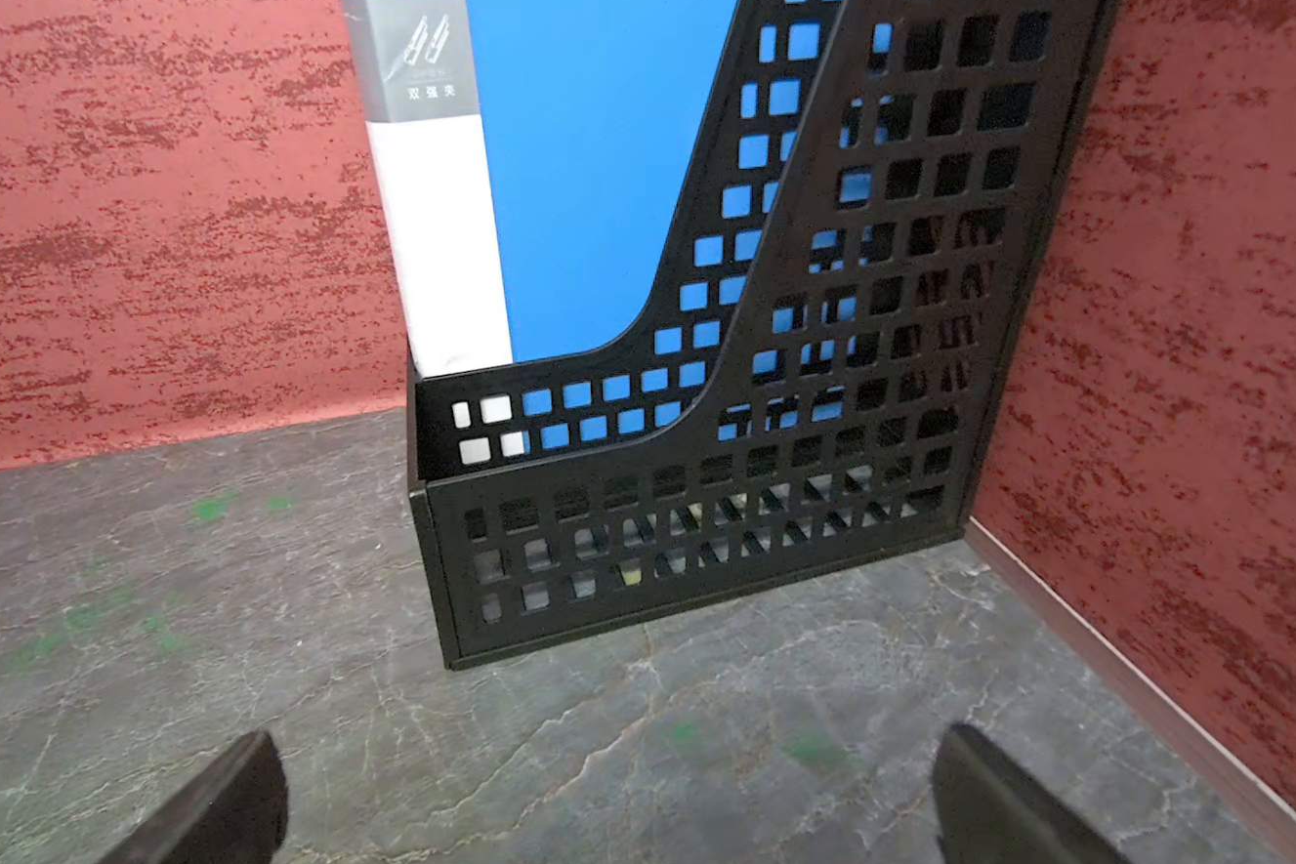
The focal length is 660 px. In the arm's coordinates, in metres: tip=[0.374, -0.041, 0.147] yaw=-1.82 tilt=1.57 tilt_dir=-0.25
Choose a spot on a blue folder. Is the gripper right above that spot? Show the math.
Blue folder: at (592, 77)
Spot straight below the gripper: below the image
Gap right in the image ≈ 0.000 m
Gap up in the image ≈ 0.237 m
Image right, in the arm's axes = (cos(yaw), sin(yaw)) = (cos(-1.82), sin(-1.82)) = (-0.247, -0.969)
Image up, in the arm's axes = (-sin(yaw), cos(yaw)) = (0.969, -0.247)
Move = gap right * image right + gap up * image up = 0.000 * (-0.247, -0.969) + 0.237 * (0.969, -0.247) = (0.230, -0.059) m
Goal = tip + move = (0.374, -0.041) + (0.230, -0.059) = (0.604, -0.100) m
Distance to move = sqrt(0.230^2 + (-0.059)^2) = 0.237 m
Lined up (within 0.02 m)? 0.237 >= 0.02, so no
